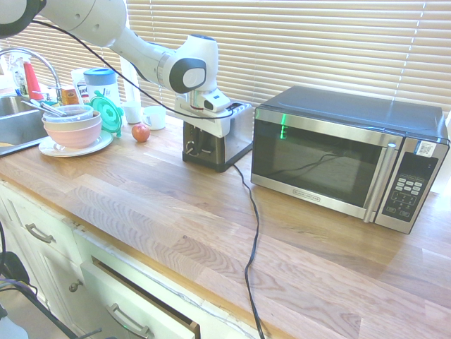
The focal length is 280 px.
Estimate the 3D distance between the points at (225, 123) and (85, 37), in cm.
38.7
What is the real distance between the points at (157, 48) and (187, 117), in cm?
22.0
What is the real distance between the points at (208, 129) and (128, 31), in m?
0.313
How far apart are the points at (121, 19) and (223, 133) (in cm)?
37.1
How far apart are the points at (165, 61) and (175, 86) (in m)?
0.059
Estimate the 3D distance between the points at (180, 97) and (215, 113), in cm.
15.0
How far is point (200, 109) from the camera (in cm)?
78.3
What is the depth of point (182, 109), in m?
0.851
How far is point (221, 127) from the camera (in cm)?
76.4
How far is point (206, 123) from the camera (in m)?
0.805
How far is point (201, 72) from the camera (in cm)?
67.6
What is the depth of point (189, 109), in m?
0.831
